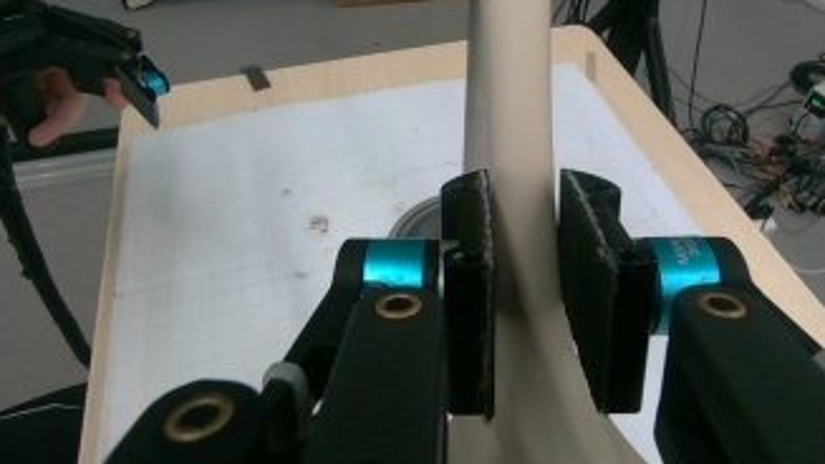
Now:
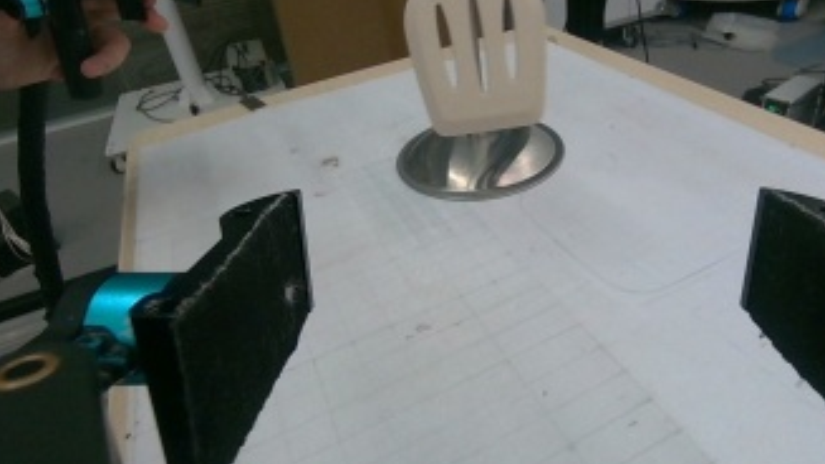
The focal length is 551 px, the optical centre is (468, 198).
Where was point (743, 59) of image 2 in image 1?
[810, 19]
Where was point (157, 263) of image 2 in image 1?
[131, 335]
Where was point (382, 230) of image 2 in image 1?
hidden
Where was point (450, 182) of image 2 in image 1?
hidden
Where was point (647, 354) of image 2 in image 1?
out of view
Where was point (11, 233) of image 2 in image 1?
hidden
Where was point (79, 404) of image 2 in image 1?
on the gripper
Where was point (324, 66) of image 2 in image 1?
out of view
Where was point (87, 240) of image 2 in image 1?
hidden
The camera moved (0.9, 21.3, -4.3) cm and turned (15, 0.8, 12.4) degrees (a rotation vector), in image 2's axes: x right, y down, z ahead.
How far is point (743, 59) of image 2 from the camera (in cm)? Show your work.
Same point in image 1: (810, 19)
Lens distortion: small
Corrected for the turn = (810, 19) rotated by (-15, -0.8, -12.4) degrees = (750, 106)
Shift in y = 106 - 59 = 47 px
Pixels from centre = 106 - 198 = -92 px
Depth = (focal length * move down - pixels from centre * move ahead) / shift = (551 * 21.3 - (-92) * (-4.3)) / 47 = (11736.3 - 395.6) / 47 = 11340.7 / 47 = 241.3 cm
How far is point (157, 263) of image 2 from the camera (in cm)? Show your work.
Same point in image 1: (131, 335)
Lens distortion: small
Corrected for the turn = (131, 335) rotated by (-15, -0.8, -12.4) degrees = (135, 588)
Shift in y = 588 - 263 = 325 px
Pixels from centre = 588 - 198 = 390 px
Depth = (focal length * move down - pixels from centre * move ahead) / shift = (551 * 21.3 - 390 * (-4.3)) / 325 = (11736.3 - (-1677)) / 325 = 13413.3 / 325 = 41.3 cm
